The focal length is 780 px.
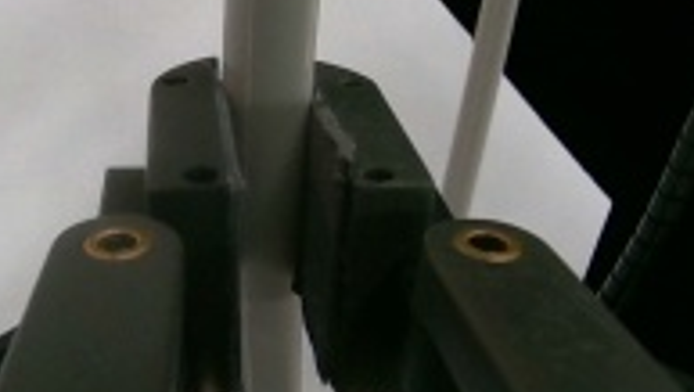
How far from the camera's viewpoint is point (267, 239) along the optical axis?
105 mm

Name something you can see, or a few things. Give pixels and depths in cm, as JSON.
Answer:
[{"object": "white bar", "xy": [275, 131], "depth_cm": 10.4}]

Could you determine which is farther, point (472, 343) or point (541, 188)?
point (541, 188)

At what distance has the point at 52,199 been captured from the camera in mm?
229

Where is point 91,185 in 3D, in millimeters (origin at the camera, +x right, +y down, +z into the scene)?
(-82, -4, 243)

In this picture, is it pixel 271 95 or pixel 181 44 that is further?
pixel 181 44

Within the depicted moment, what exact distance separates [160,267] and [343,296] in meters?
0.03

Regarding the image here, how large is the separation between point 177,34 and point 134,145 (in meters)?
0.07

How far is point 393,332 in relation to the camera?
0.09 meters

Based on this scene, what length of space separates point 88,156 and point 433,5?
10.96 inches

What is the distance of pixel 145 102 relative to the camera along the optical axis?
0.911 feet

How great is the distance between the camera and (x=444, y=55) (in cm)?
45.1

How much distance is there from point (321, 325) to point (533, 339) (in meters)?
0.03

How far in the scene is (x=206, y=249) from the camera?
8.5 cm

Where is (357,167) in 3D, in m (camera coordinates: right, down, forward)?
(0.001, -0.003, 0.089)

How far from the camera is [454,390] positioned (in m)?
0.08

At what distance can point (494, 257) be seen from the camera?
3.19 inches

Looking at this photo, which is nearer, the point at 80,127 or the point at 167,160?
the point at 167,160
